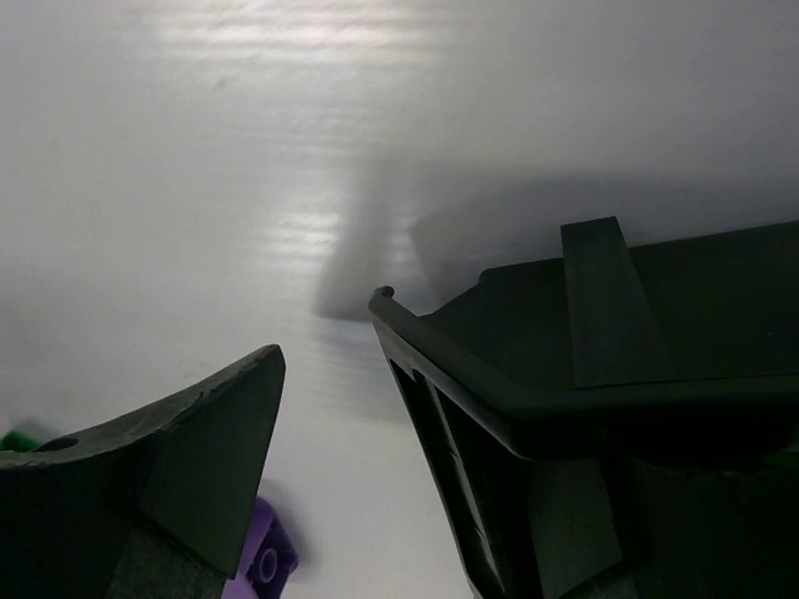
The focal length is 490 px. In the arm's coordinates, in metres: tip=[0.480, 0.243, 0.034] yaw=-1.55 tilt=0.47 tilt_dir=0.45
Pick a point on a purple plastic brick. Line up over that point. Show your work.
Purple plastic brick: at (270, 560)
Where the gripper would land: (402, 335)
Error right in the picture ≈ -0.058 m
Error up in the picture ≈ -0.116 m
Picture right, in the arm's axes = (cos(yaw), sin(yaw)) = (cos(-1.55), sin(-1.55)) = (0.021, -1.000)
Picture up, in the arm's axes = (-sin(yaw), cos(yaw)) = (1.000, 0.021)
Move = error right × picture right + error up × picture up = -0.058 × (0.021, -1.000) + (-0.116) × (1.000, 0.021) = (-0.117, 0.056) m
New position = tip + move = (0.480, 0.243) + (-0.117, 0.056) = (0.363, 0.299) m
Distance to move = √((-0.117)² + 0.056²) = 0.130 m
Already lined up (within 0.02 m)? 0.130 ≥ 0.02, so no
